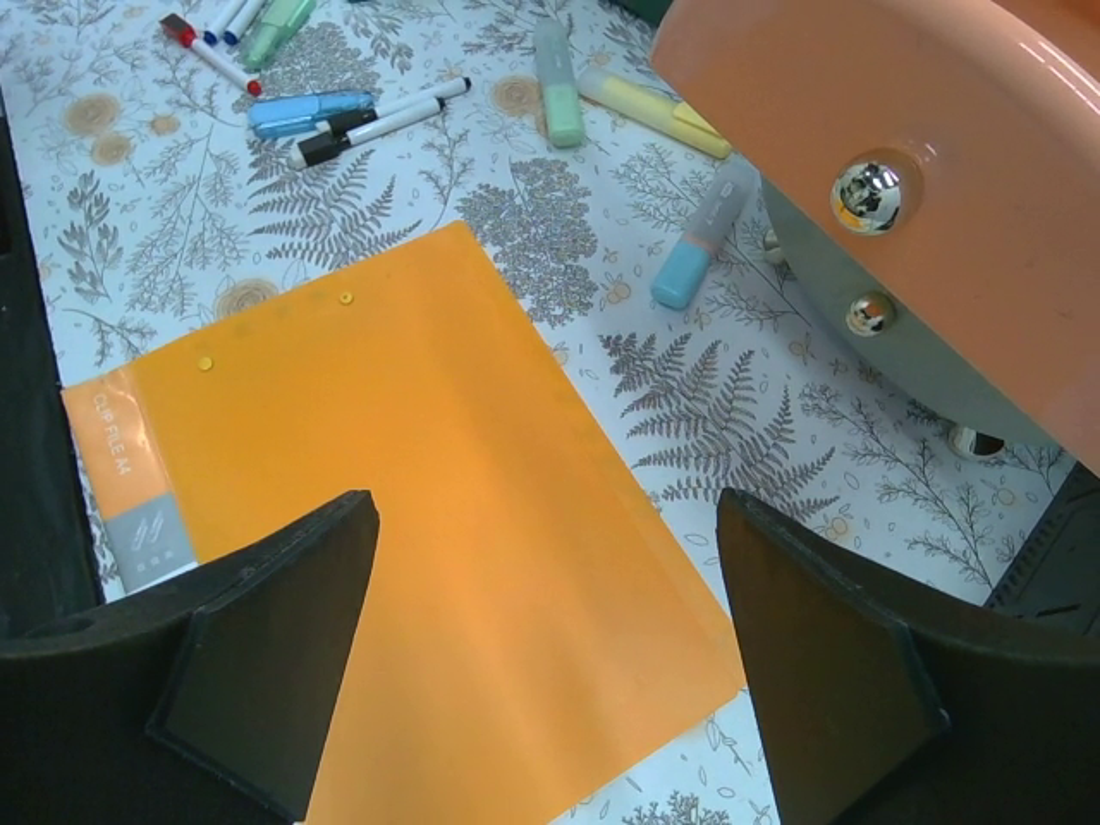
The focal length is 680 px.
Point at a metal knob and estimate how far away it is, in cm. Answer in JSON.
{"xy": [865, 198], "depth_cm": 18.1}
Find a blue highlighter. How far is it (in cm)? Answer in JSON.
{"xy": [678, 282], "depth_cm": 39.2}
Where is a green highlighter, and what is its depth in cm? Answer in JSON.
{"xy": [268, 42], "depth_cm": 48.8}
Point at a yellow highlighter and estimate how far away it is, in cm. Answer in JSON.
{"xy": [609, 90], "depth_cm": 46.2}
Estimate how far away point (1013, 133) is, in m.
0.152
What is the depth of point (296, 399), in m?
0.373
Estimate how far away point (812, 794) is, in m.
0.096
